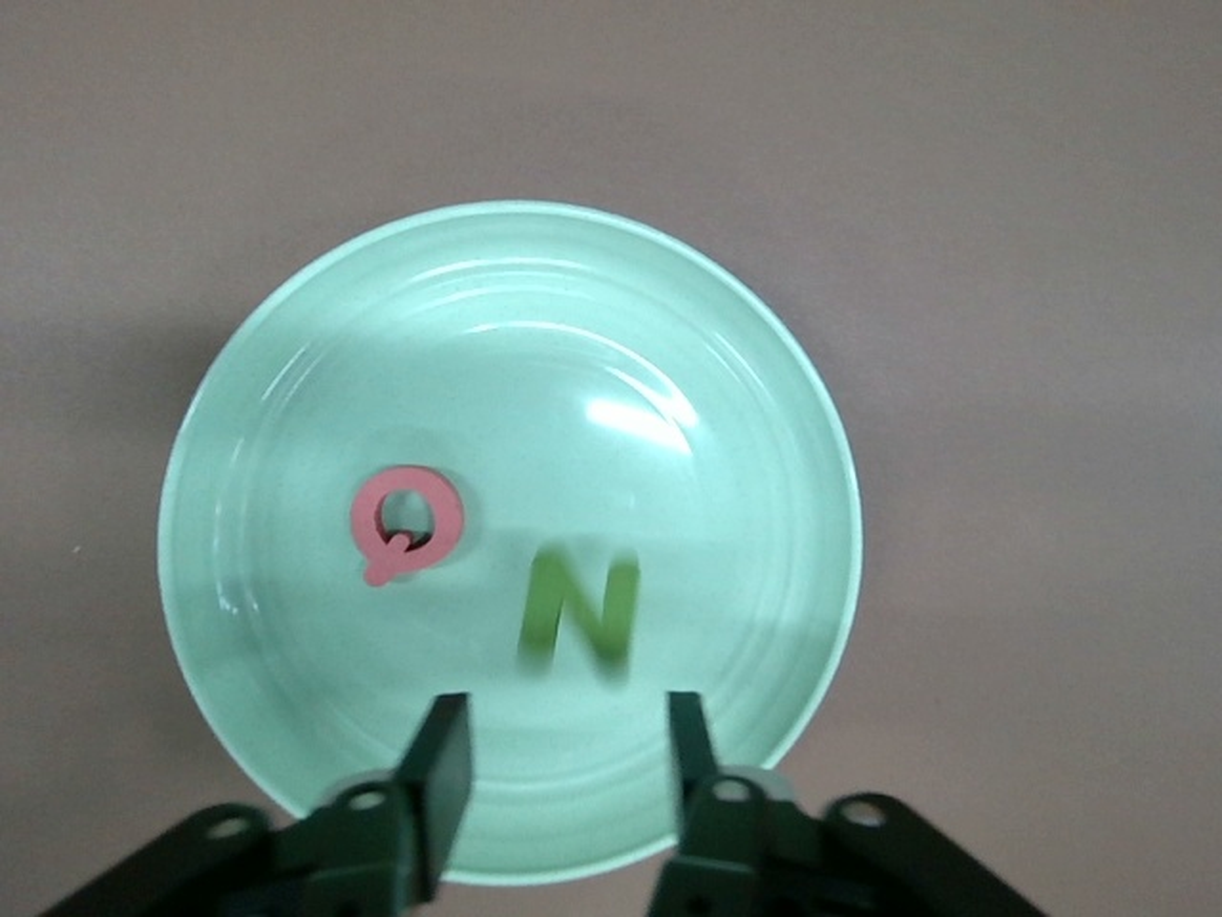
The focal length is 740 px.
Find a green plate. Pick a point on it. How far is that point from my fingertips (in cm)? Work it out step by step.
Where the fingertips would meet: pixel (566, 730), depth ≈ 16.4 cm
Green plate: pixel (631, 434), depth ≈ 22.3 cm
Ahead = object depth - fingertip depth = 22.3 - 16.4 = 5.9 cm
Right of the fingertips ≈ 1.5 cm
Down from the fingertips ≈ -6.8 cm
Straight-line distance = √(ahead² + right² + down²) = √(5.9² + 1.5² + (-6.8)²) = 9.1 cm
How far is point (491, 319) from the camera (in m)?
0.213
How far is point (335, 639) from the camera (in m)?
0.219
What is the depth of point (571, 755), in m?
0.230
